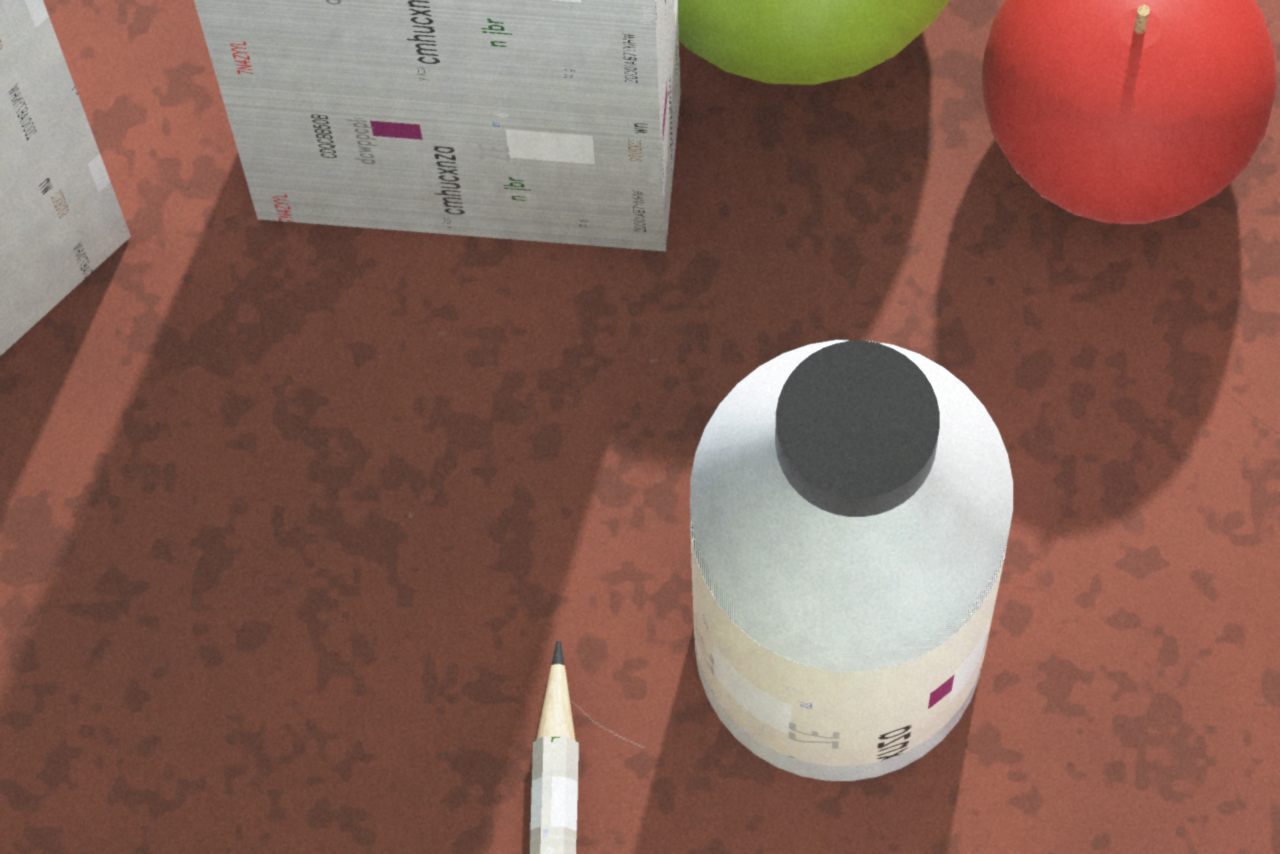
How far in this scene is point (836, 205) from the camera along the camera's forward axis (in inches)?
41.73

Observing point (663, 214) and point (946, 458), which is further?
point (663, 214)

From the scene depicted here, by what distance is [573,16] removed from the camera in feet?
3.038

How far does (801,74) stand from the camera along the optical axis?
3.386 ft

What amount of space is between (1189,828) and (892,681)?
108 millimetres

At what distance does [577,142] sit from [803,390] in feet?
0.449

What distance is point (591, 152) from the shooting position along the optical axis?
999 mm

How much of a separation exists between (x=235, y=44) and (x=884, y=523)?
0.561ft

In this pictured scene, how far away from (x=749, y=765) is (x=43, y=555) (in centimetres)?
16.0

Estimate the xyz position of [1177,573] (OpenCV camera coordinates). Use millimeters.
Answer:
(116, 32, 1034)

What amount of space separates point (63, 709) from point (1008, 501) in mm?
229

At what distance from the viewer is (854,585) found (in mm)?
900

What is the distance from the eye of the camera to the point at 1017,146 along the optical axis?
1.025 meters

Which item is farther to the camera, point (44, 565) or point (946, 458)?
point (44, 565)

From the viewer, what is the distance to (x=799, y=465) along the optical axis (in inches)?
34.30

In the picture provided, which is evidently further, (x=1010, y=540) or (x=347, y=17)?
(x=1010, y=540)

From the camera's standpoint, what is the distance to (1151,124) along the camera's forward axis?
1.008 metres

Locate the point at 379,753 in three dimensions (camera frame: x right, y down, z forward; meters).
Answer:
(-0.056, 0.070, 1.026)

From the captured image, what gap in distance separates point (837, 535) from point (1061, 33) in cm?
16.7

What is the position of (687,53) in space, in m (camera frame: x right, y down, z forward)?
(0.011, -0.083, 1.071)

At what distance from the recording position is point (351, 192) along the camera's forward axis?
3.404ft
